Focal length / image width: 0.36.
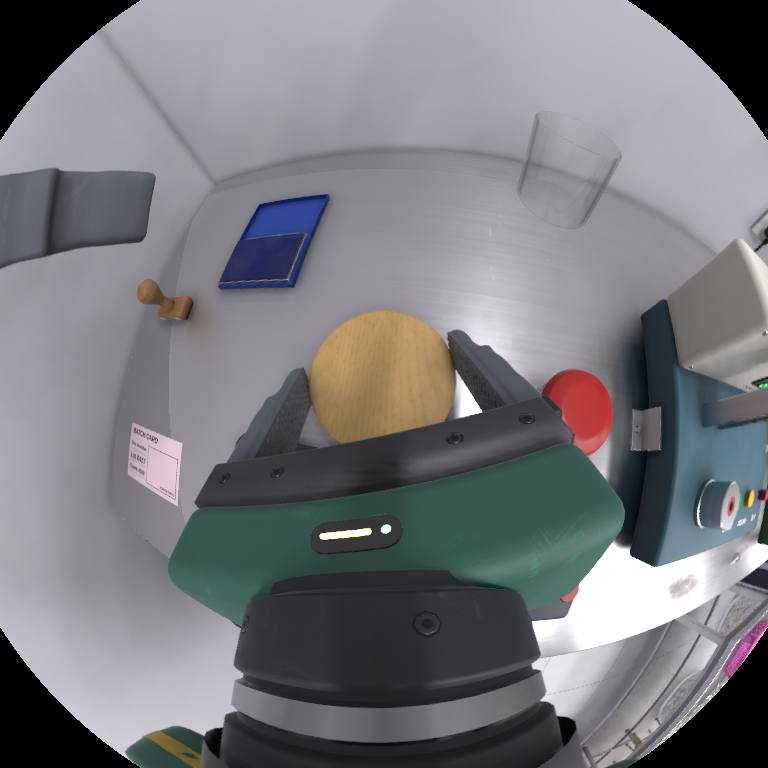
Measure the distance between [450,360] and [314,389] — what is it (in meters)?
0.09

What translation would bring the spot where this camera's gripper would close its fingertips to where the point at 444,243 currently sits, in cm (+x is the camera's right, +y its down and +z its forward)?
(6.7, -13.2, 6.7)

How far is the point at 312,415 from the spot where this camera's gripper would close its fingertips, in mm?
84

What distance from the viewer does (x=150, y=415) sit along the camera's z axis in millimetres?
262

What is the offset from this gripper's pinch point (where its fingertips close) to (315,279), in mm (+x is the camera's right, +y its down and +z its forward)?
(-67, -95, 78)

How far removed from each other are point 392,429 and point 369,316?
80mm

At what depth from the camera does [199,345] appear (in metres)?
0.27

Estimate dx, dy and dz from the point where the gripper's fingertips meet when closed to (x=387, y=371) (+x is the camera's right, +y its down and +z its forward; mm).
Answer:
(6, 5, -8)

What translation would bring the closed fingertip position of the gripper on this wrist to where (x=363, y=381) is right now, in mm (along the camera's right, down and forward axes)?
(-9, 11, -7)

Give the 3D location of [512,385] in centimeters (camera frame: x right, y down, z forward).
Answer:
(5.1, 0.1, 10.0)

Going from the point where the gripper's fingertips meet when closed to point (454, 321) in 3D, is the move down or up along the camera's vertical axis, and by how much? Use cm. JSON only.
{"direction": "up", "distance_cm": 4.2}

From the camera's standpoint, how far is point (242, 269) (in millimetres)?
268

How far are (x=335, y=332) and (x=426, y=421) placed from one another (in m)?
0.09

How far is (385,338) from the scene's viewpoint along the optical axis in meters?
0.18

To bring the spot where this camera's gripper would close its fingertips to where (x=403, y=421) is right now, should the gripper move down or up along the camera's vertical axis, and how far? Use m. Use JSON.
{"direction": "down", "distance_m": 0.036}

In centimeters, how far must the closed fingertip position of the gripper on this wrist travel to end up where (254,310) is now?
17.2

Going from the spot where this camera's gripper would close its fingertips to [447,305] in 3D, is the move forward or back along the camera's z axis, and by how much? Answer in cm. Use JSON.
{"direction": "forward", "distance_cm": 5.1}

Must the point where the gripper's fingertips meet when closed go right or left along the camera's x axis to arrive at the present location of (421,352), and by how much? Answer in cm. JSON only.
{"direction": "right", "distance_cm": 2.9}

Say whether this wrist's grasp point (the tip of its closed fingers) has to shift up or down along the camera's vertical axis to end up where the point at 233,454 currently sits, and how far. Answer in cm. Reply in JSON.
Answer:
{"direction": "down", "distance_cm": 4.4}

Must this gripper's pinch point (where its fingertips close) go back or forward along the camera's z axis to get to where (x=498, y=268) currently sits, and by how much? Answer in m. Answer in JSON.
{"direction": "forward", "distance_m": 0.053}
